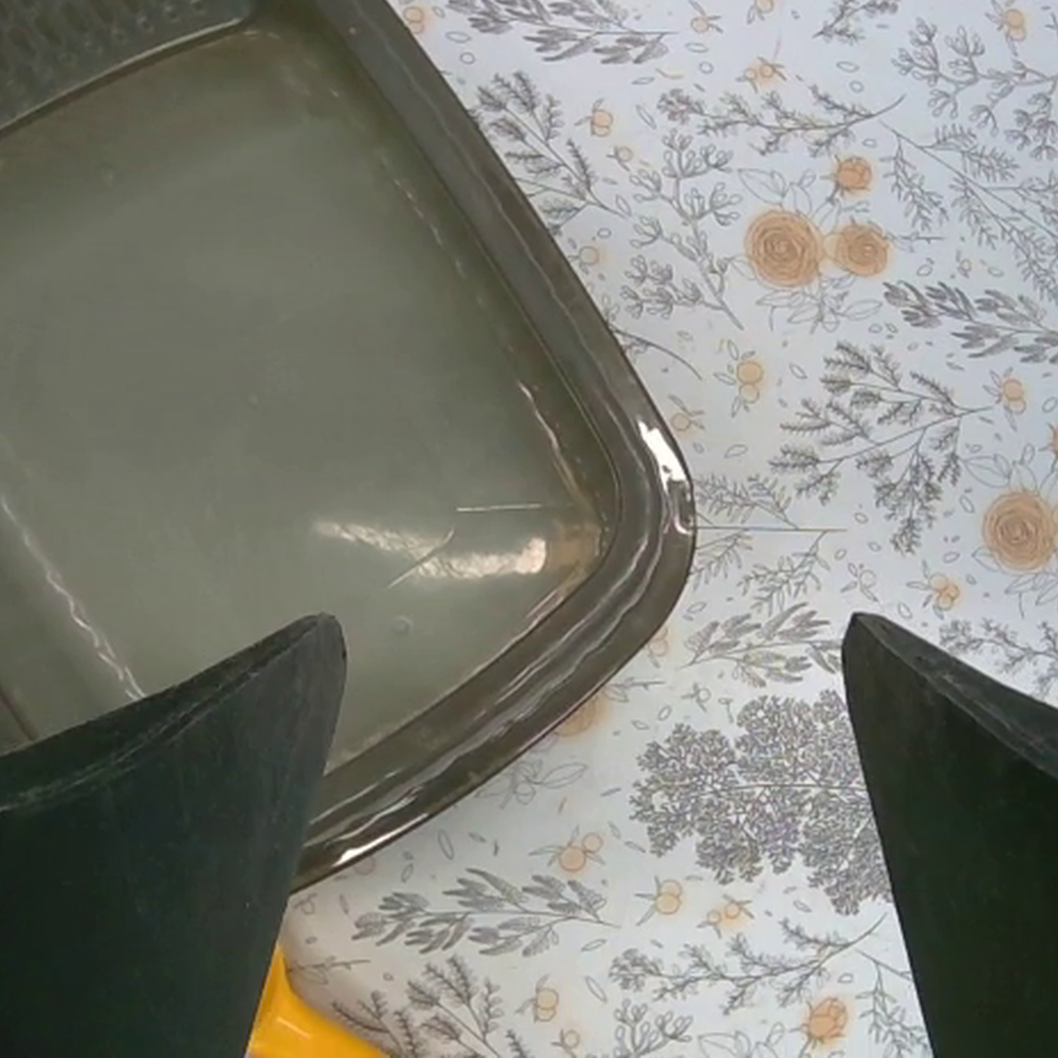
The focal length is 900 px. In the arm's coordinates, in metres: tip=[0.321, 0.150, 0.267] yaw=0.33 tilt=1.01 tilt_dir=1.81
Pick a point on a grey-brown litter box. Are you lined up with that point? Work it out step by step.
Grey-brown litter box: pixel (242, 356)
Where the gripper would land, going straight down: (531, 636)
Gap right in the image ≈ -0.122 m
Gap up in the image ≈ 0.121 m
Image right, in the arm's axes = (cos(yaw), sin(yaw)) = (cos(0.33), sin(0.33)) = (0.946, 0.324)
Image up, in the arm's axes = (-sin(yaw), cos(yaw)) = (-0.324, 0.946)
Move = gap right × image right + gap up × image up = -0.122 × (0.946, 0.324) + 0.121 × (-0.324, 0.946) = (-0.155, 0.075) m
Target = tip + move = (0.321, 0.150) + (-0.155, 0.075) = (0.166, 0.225) m
Distance to move = √((-0.155)² + 0.075²) = 0.172 m
Lined up (within 0.02 m)? 0.172 ≥ 0.02, so no
